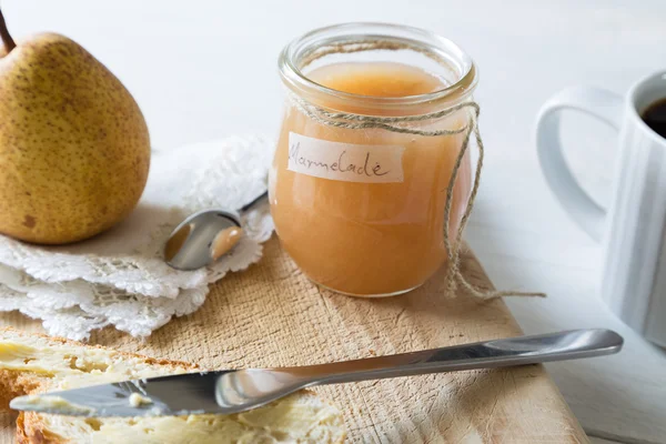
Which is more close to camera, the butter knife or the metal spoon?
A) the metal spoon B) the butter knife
B) the butter knife
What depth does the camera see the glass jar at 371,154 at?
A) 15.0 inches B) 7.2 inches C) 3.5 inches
A) 15.0 inches
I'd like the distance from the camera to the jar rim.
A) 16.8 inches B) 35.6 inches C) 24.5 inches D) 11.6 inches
A) 16.8 inches
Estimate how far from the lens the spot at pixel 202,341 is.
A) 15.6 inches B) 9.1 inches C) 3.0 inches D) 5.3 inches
A) 15.6 inches
